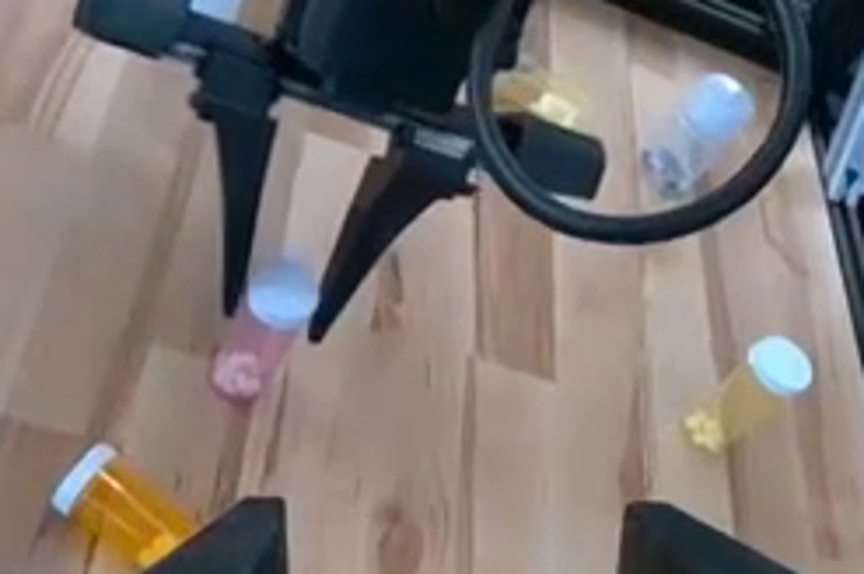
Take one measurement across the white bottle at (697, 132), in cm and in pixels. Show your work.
True size ≈ 7.5 cm
Edges: (652, 192), (737, 81)
Size in the image = sqrt((737 - 652)^2 + (192 - 81)^2) = 140 px
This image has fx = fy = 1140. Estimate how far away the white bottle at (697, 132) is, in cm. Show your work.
Distance from the camera = focal length * true size / size in the image = 1140 * 7.5 / 140 = 61.1 cm
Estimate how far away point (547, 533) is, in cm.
45.6
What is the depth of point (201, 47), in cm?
36.4
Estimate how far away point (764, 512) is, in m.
0.507
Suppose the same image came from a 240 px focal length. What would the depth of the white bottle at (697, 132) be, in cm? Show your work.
Distance from the camera = focal length * true size / size in the image = 240 * 7.5 / 140 = 12.9 cm
